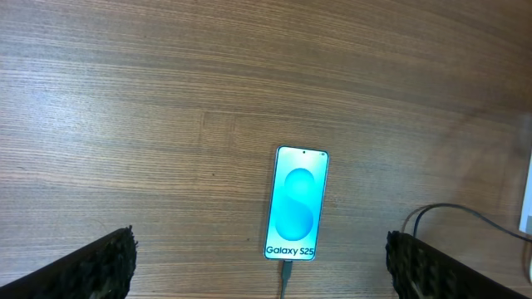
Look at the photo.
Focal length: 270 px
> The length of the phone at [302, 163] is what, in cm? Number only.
14.4
